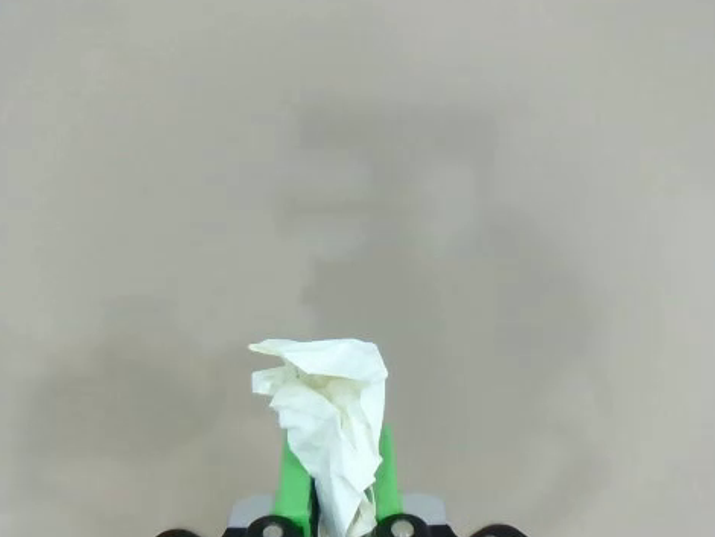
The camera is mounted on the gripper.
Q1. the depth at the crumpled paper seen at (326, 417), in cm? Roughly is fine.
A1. 12

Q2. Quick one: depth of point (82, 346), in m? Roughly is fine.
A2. 0.23

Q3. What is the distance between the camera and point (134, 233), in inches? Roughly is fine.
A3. 9

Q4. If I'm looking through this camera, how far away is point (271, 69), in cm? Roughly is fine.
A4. 22

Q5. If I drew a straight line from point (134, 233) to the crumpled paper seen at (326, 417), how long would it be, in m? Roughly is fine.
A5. 0.15

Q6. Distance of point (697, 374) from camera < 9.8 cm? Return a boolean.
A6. False

